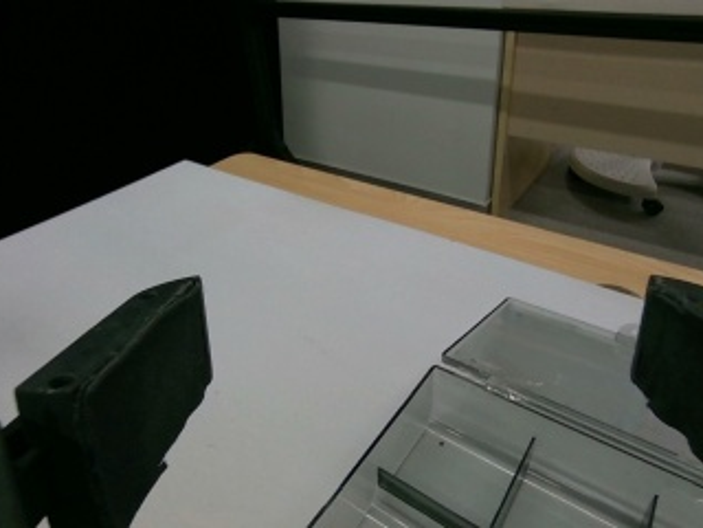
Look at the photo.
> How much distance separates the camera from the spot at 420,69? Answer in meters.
Approximately 1.429 m.
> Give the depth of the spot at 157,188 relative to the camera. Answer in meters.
I'd say 0.599 m.
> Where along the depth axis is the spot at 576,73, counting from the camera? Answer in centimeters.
The spot at 576,73 sits about 121.5 cm away.
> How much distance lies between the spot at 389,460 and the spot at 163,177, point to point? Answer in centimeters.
roughly 50.3 cm
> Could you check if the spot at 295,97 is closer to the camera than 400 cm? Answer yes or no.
Yes.
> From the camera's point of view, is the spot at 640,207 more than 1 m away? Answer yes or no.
Yes.
